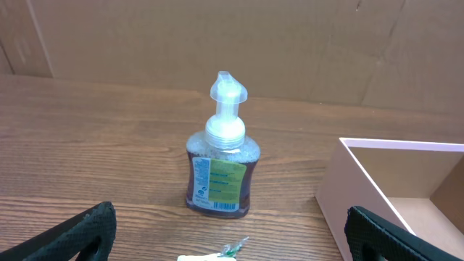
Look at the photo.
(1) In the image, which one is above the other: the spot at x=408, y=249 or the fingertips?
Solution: the fingertips
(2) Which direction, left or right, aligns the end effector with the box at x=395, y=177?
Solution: right
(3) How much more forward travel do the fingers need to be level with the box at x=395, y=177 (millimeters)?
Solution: 203
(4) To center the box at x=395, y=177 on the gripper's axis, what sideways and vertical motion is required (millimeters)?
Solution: right: 234, then down: 135
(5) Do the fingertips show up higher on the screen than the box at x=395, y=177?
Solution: no
